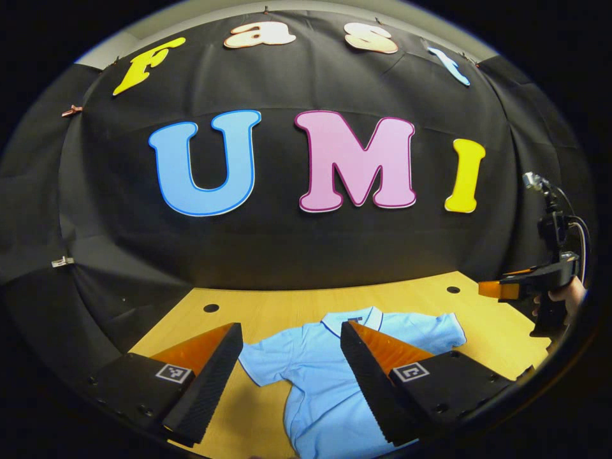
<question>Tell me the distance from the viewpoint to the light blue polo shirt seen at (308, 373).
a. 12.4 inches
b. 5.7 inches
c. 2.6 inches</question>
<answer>a</answer>
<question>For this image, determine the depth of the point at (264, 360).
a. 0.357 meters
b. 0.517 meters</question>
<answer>a</answer>
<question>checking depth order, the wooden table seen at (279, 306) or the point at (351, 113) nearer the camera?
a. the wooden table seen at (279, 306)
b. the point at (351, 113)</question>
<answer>b</answer>
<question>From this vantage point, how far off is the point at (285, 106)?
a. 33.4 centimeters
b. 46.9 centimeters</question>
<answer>b</answer>
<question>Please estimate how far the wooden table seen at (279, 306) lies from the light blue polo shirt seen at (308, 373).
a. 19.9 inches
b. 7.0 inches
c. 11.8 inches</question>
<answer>c</answer>
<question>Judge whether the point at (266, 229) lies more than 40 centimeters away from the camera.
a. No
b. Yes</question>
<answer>b</answer>
